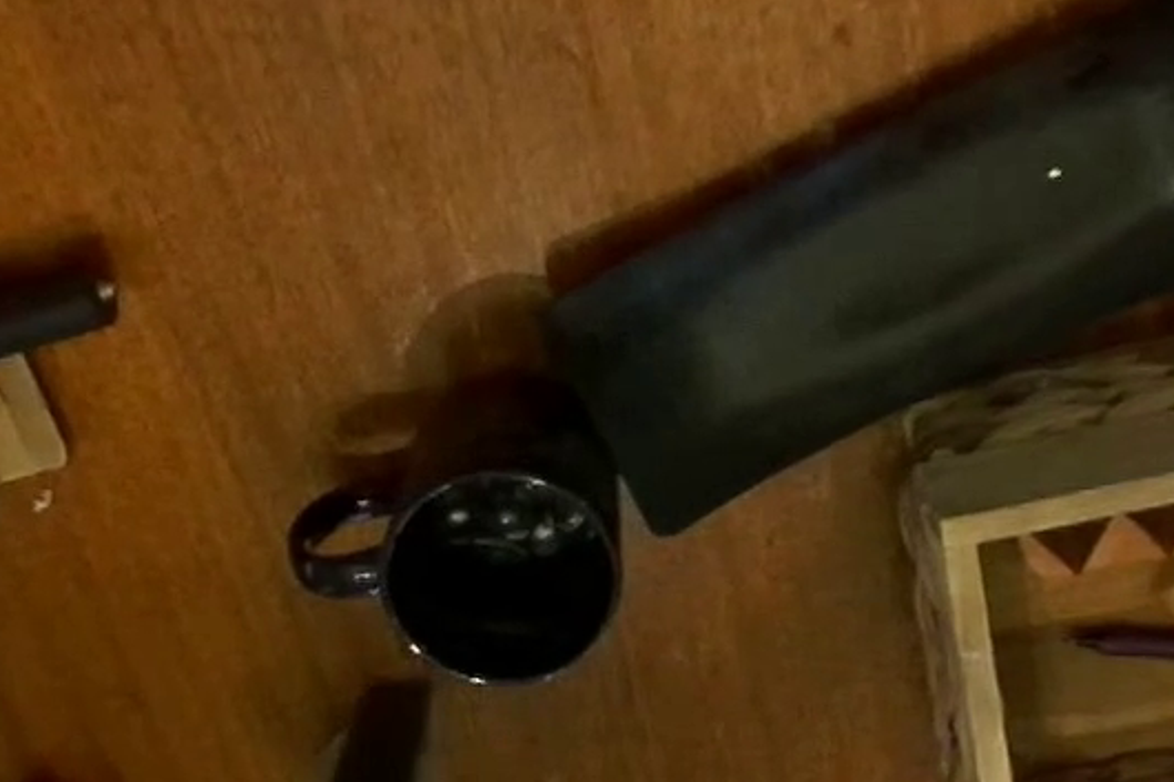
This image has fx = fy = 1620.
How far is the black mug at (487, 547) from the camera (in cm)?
56.6
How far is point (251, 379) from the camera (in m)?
0.62
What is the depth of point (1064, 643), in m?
0.63
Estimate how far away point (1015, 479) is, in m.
0.51
